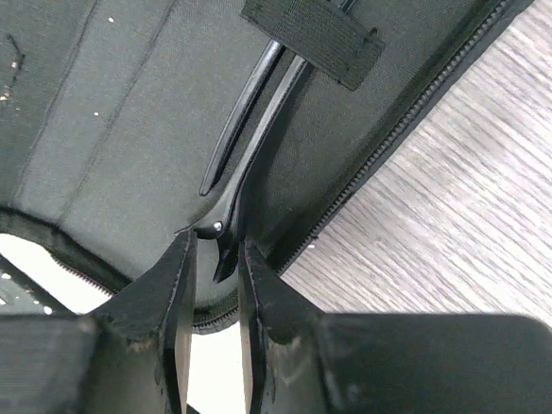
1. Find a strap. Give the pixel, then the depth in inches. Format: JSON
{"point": [313, 27], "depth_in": 4.9}
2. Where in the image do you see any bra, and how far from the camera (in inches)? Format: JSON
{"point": null, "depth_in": null}
